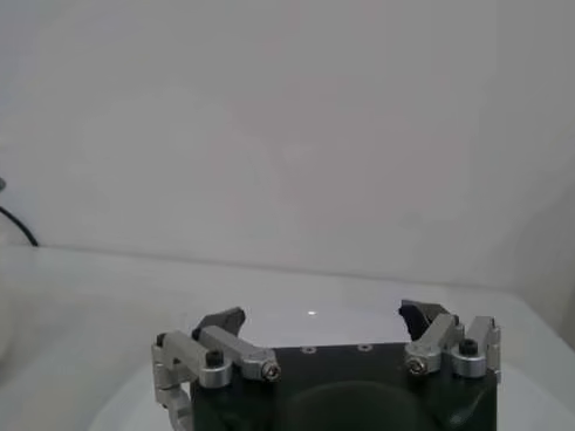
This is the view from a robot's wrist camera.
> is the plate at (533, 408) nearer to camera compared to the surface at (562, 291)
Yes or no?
yes
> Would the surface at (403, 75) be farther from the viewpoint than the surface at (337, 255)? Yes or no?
no
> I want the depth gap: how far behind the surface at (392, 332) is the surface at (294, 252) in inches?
about 5.9 in
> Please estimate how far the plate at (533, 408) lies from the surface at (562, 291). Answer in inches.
about 12.4 in
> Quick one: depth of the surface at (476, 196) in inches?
about 19.7 in
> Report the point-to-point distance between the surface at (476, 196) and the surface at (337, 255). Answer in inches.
about 7.9 in
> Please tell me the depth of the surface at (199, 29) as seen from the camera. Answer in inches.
about 19.1 in
